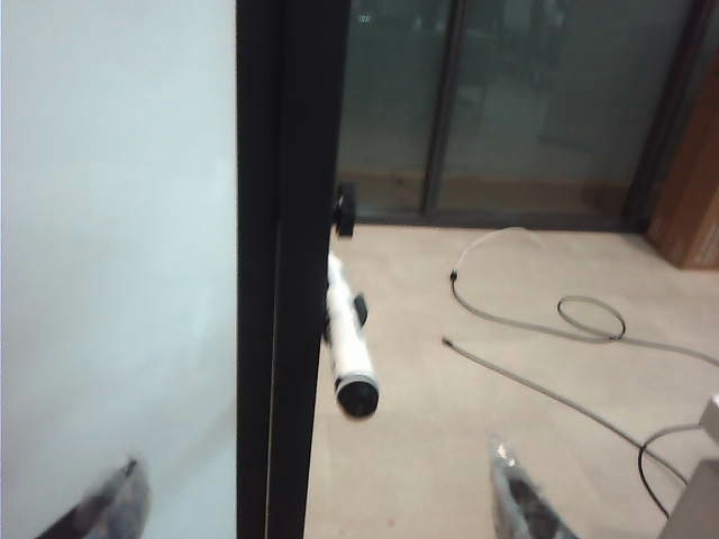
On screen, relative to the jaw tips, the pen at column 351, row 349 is higher.
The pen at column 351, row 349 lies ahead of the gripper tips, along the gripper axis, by 8.8 cm.
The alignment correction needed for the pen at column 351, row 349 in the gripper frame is 0.1 cm to the right and 4.7 cm down.
